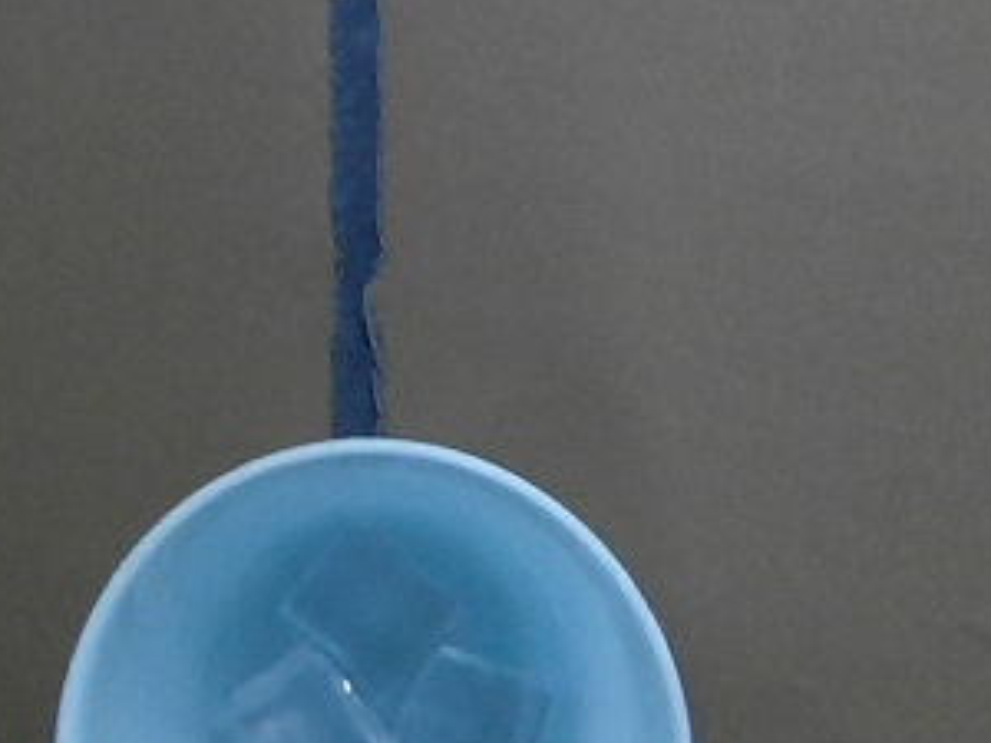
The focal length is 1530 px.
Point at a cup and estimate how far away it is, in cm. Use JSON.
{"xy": [130, 685], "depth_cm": 20.5}
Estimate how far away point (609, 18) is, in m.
0.28
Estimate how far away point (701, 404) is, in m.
0.27
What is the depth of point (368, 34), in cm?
28.6
